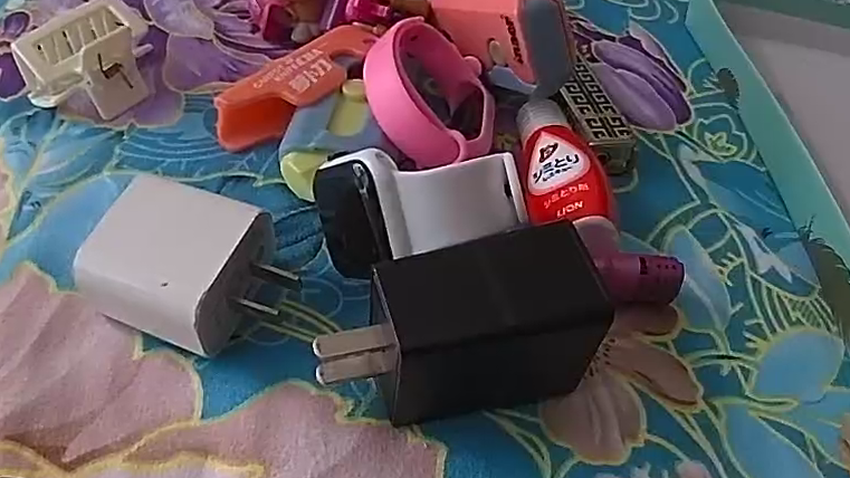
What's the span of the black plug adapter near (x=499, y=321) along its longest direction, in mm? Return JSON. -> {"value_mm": 69}
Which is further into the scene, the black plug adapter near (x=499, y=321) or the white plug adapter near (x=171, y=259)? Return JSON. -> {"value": "white plug adapter"}
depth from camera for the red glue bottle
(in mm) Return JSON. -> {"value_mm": 202}
